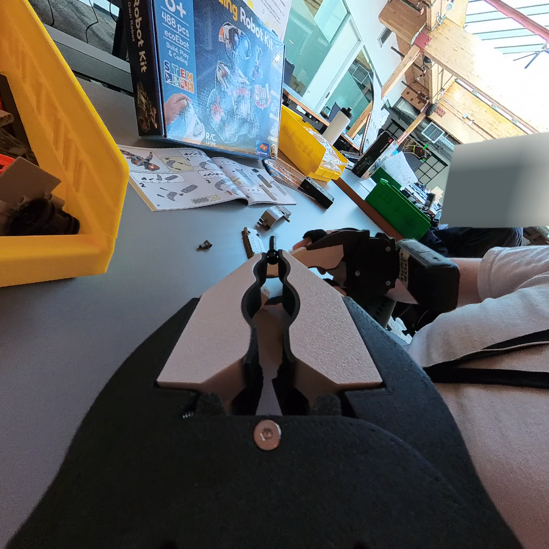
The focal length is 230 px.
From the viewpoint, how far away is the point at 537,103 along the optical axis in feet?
13.760

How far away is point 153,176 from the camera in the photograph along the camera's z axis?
304mm

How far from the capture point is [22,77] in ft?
0.657

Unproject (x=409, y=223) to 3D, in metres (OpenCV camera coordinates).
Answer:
(0.562, -0.213, 0.956)

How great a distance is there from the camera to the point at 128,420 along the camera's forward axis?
57mm

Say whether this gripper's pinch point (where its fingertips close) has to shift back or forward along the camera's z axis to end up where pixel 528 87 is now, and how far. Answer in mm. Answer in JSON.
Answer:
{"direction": "forward", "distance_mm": 4051}

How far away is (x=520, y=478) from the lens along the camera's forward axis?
0.525 feet

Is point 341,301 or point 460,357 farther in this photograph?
point 460,357

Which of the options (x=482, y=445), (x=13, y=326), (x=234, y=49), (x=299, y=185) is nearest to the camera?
(x=13, y=326)

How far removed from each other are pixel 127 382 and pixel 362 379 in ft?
0.217

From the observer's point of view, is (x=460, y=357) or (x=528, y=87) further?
(x=528, y=87)

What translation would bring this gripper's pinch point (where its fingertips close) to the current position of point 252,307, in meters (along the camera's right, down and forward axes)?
(-0.009, 0.029, -0.051)

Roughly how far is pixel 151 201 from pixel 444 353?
394 millimetres

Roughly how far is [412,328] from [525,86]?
6.066 metres

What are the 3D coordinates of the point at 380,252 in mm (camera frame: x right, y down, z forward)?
(117, -25, 255)

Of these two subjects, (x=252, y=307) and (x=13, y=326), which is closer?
(x=252, y=307)

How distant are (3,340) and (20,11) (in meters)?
0.266

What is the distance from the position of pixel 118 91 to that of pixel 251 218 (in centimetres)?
34.2

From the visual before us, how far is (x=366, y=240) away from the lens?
9.84 inches

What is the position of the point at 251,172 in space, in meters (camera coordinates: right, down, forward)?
(-0.051, -0.228, 0.514)

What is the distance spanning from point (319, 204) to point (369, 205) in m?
0.469

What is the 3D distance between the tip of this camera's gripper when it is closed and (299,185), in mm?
563

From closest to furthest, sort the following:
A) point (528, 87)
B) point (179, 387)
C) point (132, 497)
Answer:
point (132, 497), point (179, 387), point (528, 87)

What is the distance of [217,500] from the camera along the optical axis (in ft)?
0.136

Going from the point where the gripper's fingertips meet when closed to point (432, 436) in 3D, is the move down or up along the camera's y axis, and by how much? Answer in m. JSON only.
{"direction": "down", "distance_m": 0.052}

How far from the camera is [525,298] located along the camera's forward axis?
273 millimetres

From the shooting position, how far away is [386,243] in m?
0.254
